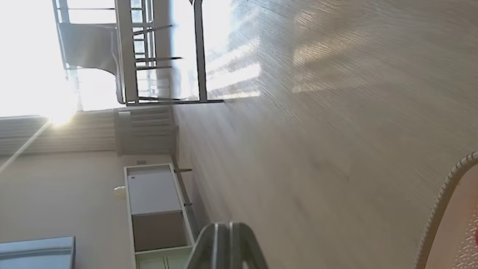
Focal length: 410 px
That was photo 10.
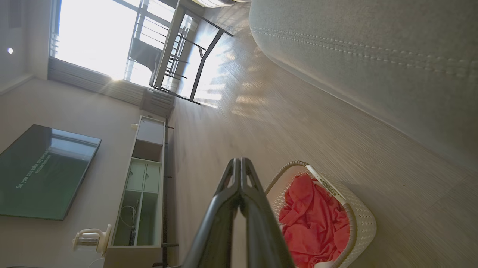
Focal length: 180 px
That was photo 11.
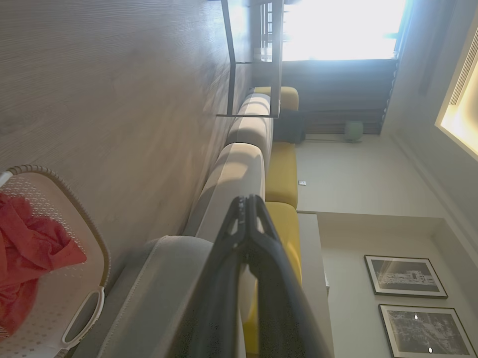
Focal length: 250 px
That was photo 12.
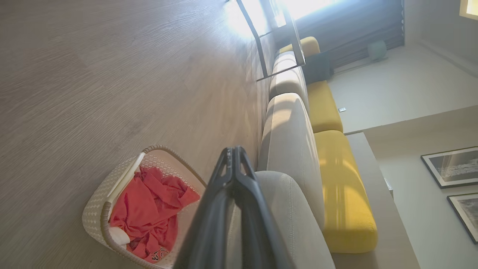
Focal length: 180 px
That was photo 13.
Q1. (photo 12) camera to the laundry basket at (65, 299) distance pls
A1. Around 0.47m.

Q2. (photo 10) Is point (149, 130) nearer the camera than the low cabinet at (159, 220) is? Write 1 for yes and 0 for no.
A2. 0

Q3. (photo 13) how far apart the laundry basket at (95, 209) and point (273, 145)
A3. I'd say 1.09m.

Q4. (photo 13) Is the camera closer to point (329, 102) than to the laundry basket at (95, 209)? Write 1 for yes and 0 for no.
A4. 0

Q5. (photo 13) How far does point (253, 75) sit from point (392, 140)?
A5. Estimated: 2.21m.

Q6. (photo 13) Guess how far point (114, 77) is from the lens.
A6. Somewhere near 0.53m.

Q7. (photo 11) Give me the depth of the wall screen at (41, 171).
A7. Somewhere near 1.89m.

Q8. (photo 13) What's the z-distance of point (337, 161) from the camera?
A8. Roughly 1.64m from the viewpoint.

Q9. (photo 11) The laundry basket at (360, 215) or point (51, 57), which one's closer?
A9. That's the laundry basket at (360, 215).

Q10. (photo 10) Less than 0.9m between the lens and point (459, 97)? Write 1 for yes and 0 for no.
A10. 1

